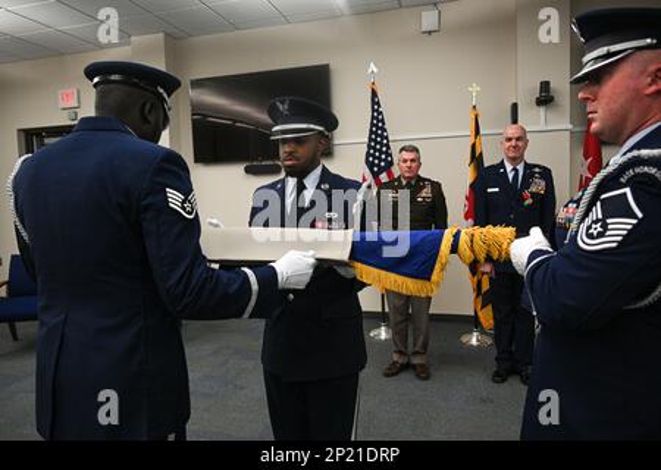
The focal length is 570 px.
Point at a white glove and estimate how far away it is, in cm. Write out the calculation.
Position in the image: (528, 248)
Opposite edges: (513, 263), (541, 229)
Apparent size = √((541 − 513)² + (263 − 229)²) = 44 px
Real size ≈ 14.1 cm
Depth = focal length × real size ÷ apparent size = 570 × 14.1 ÷ 44 = 182.7 cm
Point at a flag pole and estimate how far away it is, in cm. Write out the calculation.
Position in the image: (382, 326)
Opposite edges: (370, 62), (382, 338)
Apparent size = √((382 − 370)² + (338 − 62)²) = 276 px
Real size ≈ 236.2 cm
Depth = focal length × real size ÷ apparent size = 570 × 236.2 ÷ 276 = 487.8 cm
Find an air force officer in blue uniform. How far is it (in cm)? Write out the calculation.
Position in the image: (122, 268)
Opposite edges: (119, 62), (125, 438)
Apparent size = √((125 − 119)² + (438 − 62)²) = 376 px
Real size ≈ 116.0 cm
Depth = focal length × real size ÷ apparent size = 570 × 116.0 ÷ 376 = 175.9 cm
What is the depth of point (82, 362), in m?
1.758
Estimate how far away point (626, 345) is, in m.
1.602
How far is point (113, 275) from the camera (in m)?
1.726
